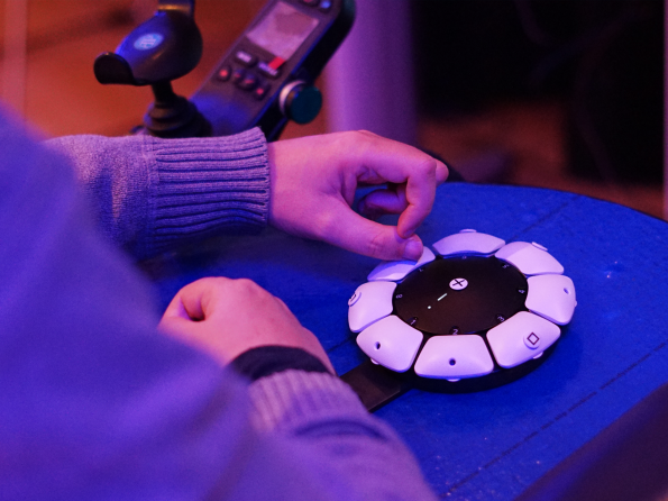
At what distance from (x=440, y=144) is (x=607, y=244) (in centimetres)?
150

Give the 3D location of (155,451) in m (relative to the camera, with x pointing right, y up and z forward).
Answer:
(-0.06, -0.07, 0.24)

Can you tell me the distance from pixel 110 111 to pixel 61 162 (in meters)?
2.25

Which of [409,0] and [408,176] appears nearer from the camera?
[408,176]

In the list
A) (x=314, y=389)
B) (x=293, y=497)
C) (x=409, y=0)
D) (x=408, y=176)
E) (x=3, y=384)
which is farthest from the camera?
(x=409, y=0)

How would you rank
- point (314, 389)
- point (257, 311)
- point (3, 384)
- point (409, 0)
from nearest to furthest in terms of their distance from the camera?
point (3, 384), point (314, 389), point (257, 311), point (409, 0)

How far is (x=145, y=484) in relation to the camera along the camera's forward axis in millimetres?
246

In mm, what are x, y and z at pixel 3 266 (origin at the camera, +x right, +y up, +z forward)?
(-99, -5, 226)

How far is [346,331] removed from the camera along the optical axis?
0.61 m

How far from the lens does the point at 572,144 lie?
75.0 inches

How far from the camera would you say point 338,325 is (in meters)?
0.62

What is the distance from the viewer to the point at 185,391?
26 centimetres

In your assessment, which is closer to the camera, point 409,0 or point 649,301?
point 649,301

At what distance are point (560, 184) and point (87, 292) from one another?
1.81m

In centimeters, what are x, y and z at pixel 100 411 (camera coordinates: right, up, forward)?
(-7, -5, 24)

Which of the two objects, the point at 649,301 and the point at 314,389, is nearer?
the point at 314,389

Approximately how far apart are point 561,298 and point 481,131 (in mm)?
1671

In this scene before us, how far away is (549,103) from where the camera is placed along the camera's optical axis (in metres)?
2.16

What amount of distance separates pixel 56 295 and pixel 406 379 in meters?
0.34

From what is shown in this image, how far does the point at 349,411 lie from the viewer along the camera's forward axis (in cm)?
39

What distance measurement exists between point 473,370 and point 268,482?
26 cm

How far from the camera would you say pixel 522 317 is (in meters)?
0.53

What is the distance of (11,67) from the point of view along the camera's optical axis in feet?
9.10
